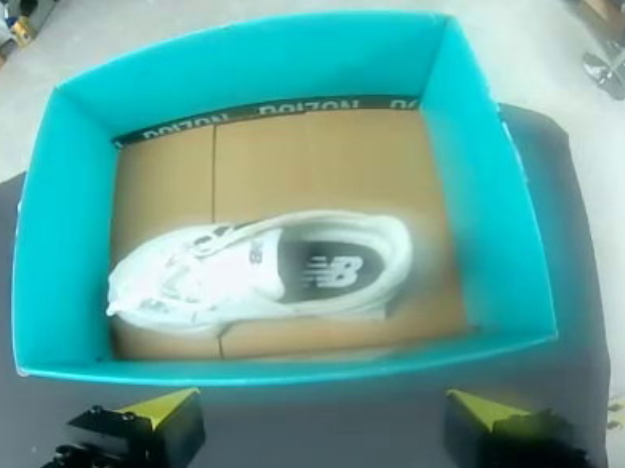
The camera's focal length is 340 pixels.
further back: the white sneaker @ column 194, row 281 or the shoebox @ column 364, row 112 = the shoebox
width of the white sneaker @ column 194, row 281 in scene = 7.1cm
